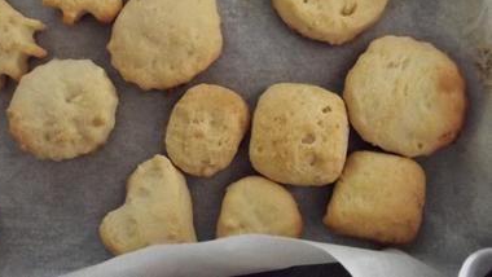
At what distance from the camera does the small square biscuit at pixel (378, 198) appear? I need it in inches. Leave out the unit.
20.8
the depth at the spot at (79, 99)? I need it in inches. Leave out the unit.
21.7
Please verify whether the lens is less than 31in from the spot at (44, 88). True or false?
true
Please verify whether the lens is less than 13in from the spot at (418, 117). True or false?
false
